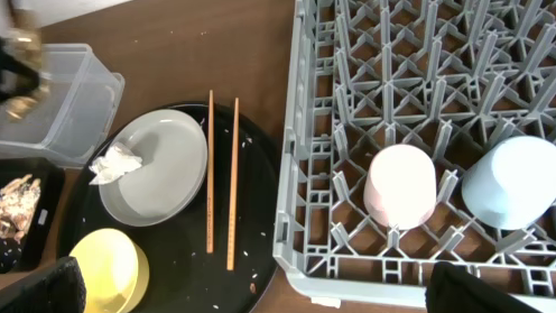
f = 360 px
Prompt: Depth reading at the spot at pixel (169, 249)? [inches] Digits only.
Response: 19.6

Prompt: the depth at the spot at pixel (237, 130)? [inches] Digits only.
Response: 20.5

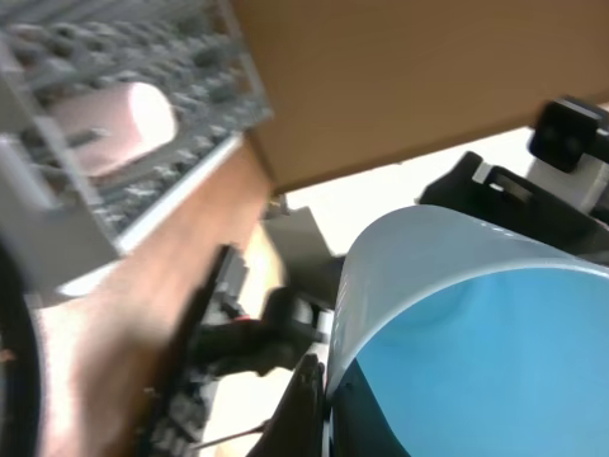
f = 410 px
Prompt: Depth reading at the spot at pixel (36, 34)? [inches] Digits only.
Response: 16.0

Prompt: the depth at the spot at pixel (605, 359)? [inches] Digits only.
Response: 4.4

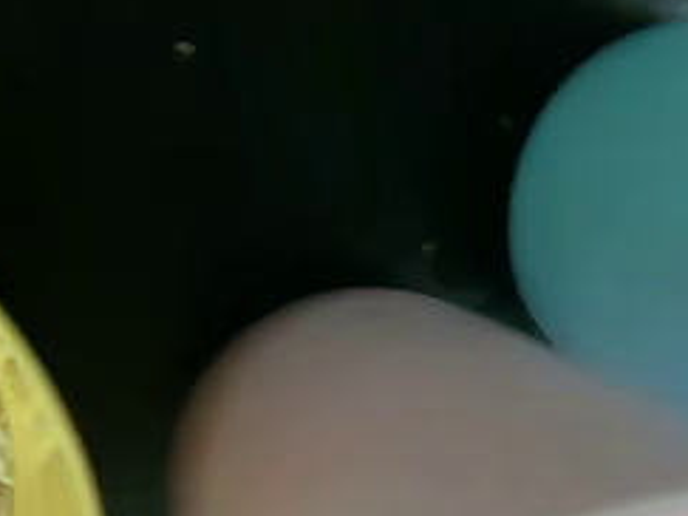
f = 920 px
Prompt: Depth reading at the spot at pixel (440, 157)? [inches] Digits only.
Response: 6.1

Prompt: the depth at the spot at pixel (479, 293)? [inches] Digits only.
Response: 6.4

